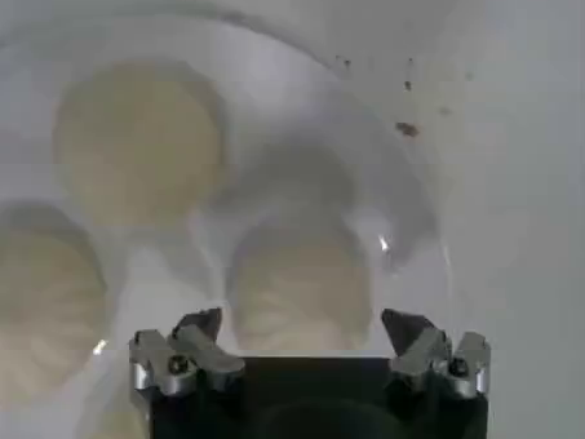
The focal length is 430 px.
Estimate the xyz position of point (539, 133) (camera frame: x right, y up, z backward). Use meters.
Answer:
(0.180, 0.062, -0.314)

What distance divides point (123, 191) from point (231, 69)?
92 millimetres

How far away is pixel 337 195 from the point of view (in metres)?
0.27

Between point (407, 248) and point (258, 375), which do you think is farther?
point (407, 248)

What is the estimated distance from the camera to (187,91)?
0.24m

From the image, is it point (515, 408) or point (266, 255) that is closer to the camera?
point (266, 255)

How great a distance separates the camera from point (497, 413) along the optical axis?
0.987 feet

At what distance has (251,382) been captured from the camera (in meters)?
0.13

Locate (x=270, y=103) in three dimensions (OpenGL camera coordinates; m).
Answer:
(-0.013, 0.068, -0.252)

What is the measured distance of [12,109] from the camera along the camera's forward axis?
21.2 cm

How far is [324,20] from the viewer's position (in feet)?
0.89

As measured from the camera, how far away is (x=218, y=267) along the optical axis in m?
0.25

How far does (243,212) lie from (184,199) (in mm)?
35

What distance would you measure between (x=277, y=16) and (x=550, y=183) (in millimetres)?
228

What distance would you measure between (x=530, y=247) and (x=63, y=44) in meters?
0.32

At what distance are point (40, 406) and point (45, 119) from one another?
150 millimetres

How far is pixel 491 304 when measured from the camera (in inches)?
11.80

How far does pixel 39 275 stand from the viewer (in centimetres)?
22.0

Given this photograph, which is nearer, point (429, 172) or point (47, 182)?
point (47, 182)

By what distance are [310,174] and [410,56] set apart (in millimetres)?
109

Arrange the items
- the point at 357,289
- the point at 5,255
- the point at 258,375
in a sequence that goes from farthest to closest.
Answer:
1. the point at 357,289
2. the point at 5,255
3. the point at 258,375

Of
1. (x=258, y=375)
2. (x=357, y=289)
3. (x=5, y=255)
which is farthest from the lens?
(x=357, y=289)

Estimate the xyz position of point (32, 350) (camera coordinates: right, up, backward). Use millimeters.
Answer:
(-136, -69, -219)
